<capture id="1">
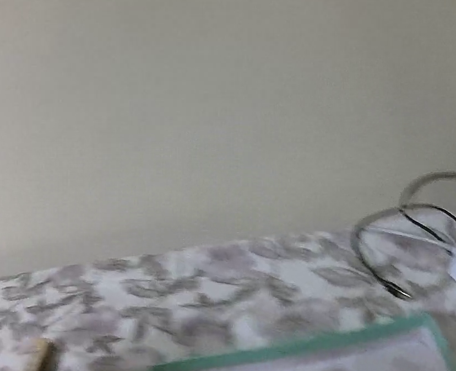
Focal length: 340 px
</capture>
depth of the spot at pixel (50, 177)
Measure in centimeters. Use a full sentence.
The camera sees the spot at pixel (50, 177) at a depth of 40.7 centimeters.
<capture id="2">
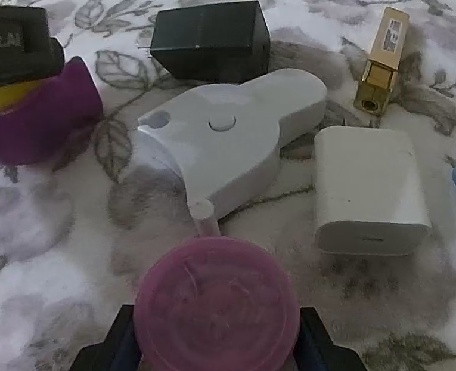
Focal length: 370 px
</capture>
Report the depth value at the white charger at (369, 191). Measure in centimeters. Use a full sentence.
From the lens, the white charger at (369, 191) is about 11.7 centimeters away.
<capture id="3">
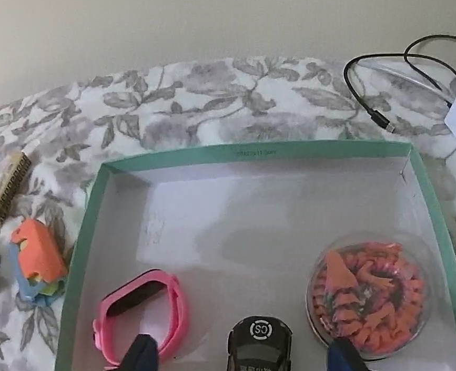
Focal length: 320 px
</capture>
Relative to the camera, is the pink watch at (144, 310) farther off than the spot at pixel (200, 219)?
No.
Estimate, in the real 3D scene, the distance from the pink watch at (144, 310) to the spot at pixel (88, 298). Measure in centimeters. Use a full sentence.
The pink watch at (144, 310) and the spot at pixel (88, 298) are 3.8 centimeters apart.
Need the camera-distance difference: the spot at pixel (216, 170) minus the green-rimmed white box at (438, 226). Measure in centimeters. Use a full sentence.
From the camera, the spot at pixel (216, 170) is more distant than the green-rimmed white box at (438, 226) by 6.5 centimeters.
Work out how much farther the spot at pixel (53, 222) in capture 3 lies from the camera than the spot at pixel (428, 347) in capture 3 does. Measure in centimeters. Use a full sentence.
From the camera, the spot at pixel (53, 222) in capture 3 is more distant than the spot at pixel (428, 347) in capture 3 by 9.6 centimeters.
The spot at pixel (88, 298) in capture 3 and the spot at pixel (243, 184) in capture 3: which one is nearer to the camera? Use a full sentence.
Comparing how far the spot at pixel (88, 298) in capture 3 and the spot at pixel (243, 184) in capture 3 are from the camera, the nearer is the spot at pixel (88, 298) in capture 3.
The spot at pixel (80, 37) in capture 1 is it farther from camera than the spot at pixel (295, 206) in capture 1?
No.
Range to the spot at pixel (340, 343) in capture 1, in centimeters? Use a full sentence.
The distance from the camera to the spot at pixel (340, 343) in capture 1 comes out to 22.3 centimeters.
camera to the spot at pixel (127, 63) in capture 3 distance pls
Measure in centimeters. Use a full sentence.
In camera coordinates, the spot at pixel (127, 63) in capture 3 has a depth of 40.5 centimeters.
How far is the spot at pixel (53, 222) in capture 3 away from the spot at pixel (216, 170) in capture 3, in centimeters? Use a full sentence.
The straight-line distance between the spot at pixel (53, 222) in capture 3 and the spot at pixel (216, 170) in capture 3 is 14.2 centimeters.
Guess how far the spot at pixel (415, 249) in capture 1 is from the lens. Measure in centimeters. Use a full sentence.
The distance from the camera to the spot at pixel (415, 249) in capture 1 comes out to 33.1 centimeters.
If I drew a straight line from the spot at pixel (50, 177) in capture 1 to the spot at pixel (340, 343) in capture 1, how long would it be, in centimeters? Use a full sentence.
In the real scene, the spot at pixel (50, 177) in capture 1 and the spot at pixel (340, 343) in capture 1 are separated by 39.0 centimeters, point to point.
